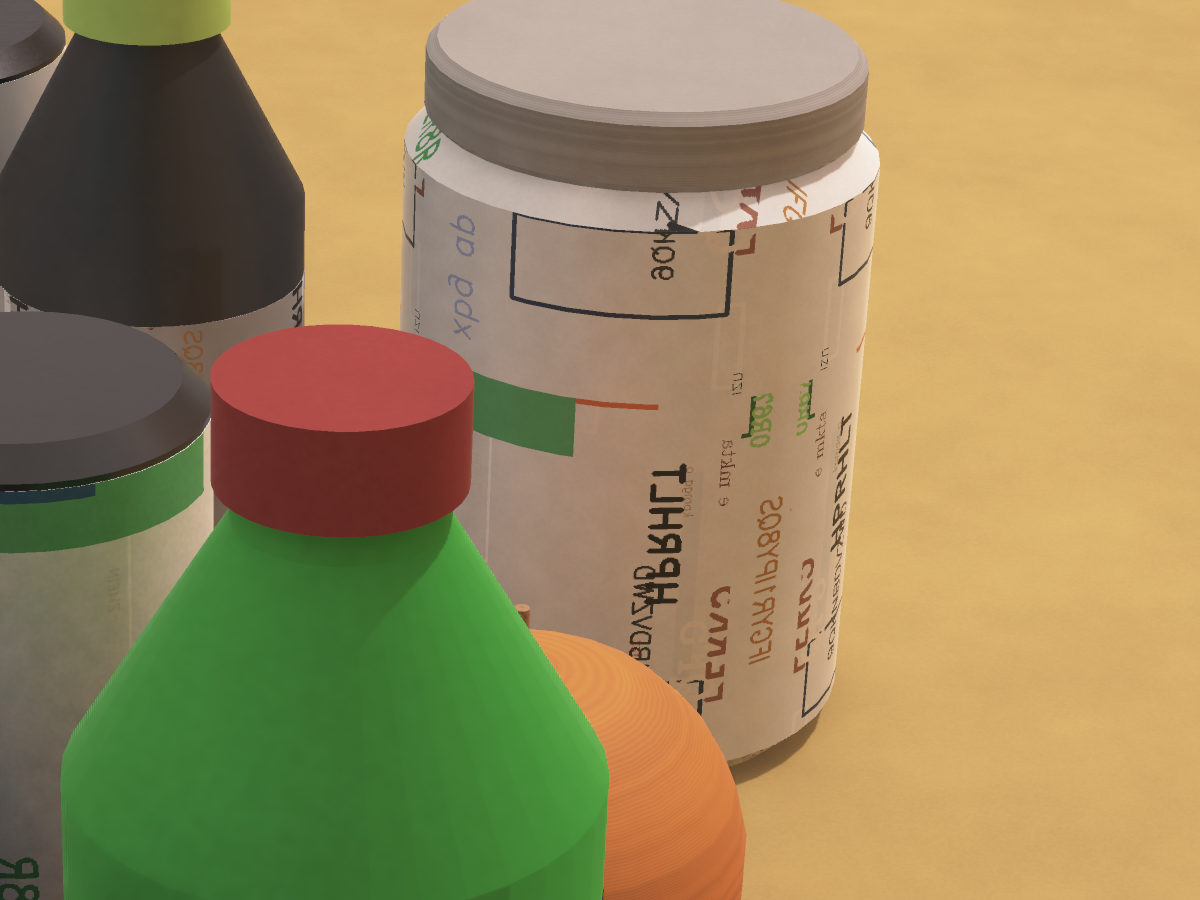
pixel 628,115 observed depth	560 mm
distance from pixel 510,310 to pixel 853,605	143 mm
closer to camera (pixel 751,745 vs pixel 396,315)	pixel 751,745
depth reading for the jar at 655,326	572 mm
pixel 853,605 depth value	688 mm
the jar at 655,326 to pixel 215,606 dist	211 mm
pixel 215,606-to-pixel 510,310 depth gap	206 mm
